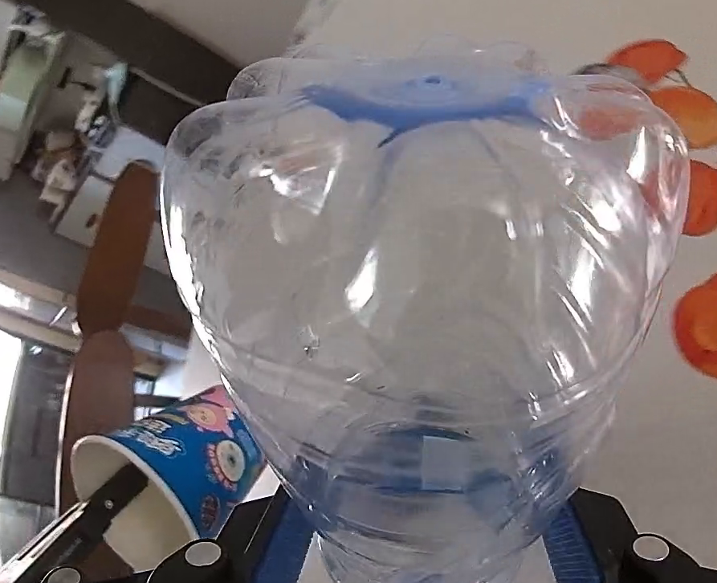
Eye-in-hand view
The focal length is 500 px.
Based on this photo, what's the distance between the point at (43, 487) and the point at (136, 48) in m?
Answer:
2.702 meters.
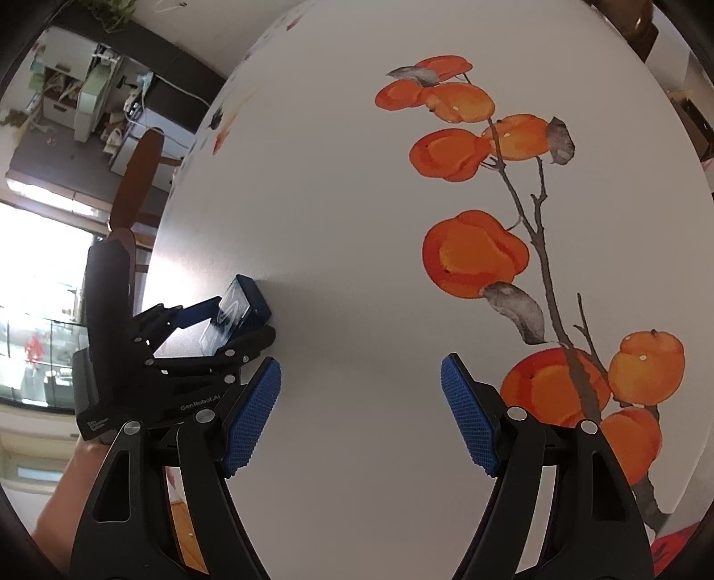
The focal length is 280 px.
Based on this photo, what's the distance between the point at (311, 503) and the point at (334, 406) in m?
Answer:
0.094 meters.
